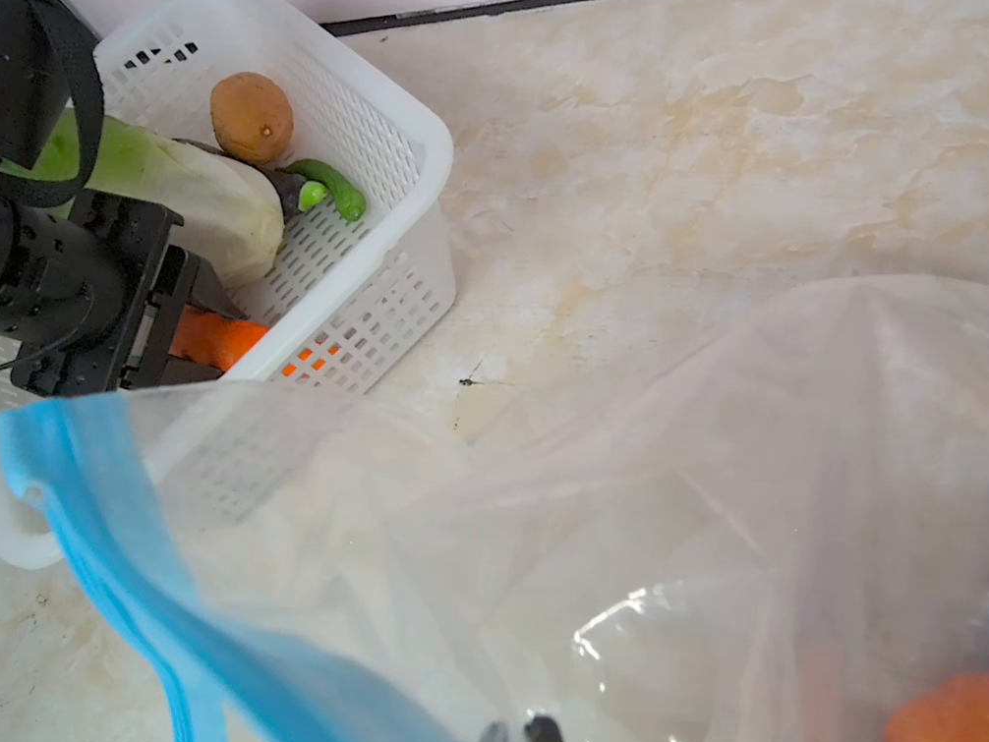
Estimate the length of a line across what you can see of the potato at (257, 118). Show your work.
Real span ≈ 5.5 cm
Edges: (211, 118), (293, 118)
Apparent span = 293 - 211 = 82 px
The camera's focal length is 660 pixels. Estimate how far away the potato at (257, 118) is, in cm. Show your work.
Distance = focal length · real span / apparent span = 660 · 5.5 / 82 = 44.3 cm
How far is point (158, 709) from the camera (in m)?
0.347
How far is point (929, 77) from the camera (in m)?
0.353
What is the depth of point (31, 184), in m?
0.278
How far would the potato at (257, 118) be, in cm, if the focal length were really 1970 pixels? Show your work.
Distance = focal length · real span / apparent span = 1970 · 5.5 / 82 = 132.1 cm
